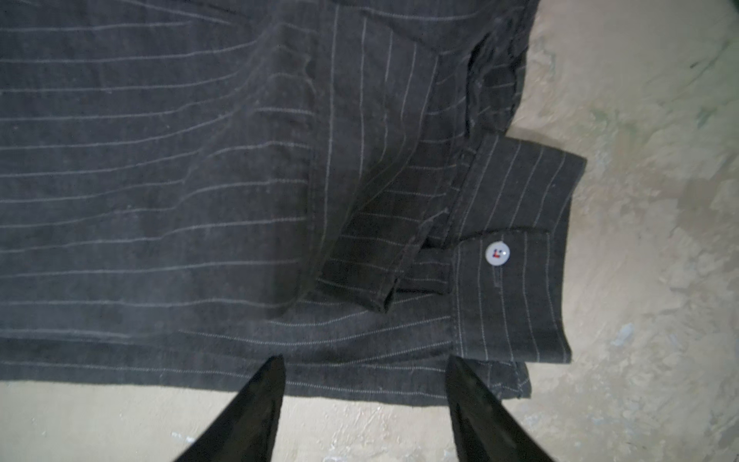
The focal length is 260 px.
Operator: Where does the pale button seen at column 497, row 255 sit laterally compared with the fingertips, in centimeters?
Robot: 6.8 centimeters to the right
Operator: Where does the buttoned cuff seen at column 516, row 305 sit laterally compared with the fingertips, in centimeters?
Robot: 7.8 centimeters to the right
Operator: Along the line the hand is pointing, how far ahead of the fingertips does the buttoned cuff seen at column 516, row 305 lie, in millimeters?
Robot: 38 millimeters
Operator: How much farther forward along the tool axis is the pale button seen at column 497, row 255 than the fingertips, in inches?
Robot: 1.9 inches
